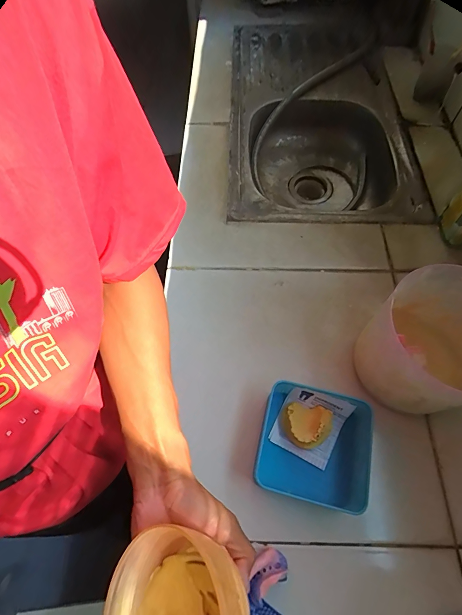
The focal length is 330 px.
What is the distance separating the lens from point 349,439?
44.0 centimetres

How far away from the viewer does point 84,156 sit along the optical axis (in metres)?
0.227

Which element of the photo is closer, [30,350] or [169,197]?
[30,350]

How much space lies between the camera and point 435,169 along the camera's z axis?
2.628ft

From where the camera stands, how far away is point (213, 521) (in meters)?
0.292

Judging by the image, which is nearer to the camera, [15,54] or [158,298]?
[15,54]

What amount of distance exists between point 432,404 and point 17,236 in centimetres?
45.3

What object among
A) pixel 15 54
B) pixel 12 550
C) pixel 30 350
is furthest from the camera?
pixel 12 550

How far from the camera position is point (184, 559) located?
0.305 meters

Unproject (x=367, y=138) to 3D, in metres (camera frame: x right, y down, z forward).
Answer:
(0.313, -0.390, 0.764)

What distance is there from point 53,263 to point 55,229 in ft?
0.082

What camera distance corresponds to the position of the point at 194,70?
867mm

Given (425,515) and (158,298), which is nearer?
(158,298)

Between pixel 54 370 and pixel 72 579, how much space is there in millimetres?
1582

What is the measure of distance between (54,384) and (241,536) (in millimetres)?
208

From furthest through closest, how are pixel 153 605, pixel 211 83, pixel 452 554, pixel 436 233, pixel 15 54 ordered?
1. pixel 211 83
2. pixel 436 233
3. pixel 452 554
4. pixel 153 605
5. pixel 15 54

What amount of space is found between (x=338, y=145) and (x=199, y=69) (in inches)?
16.27

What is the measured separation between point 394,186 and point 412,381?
51.3 cm

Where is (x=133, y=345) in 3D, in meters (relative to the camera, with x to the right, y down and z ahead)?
(-0.100, 0.040, 0.343)

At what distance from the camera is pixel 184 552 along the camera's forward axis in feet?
1.000

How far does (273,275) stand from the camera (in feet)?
1.915

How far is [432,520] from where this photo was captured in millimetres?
423

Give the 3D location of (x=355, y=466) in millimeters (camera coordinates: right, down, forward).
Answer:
(154, 197, 411)
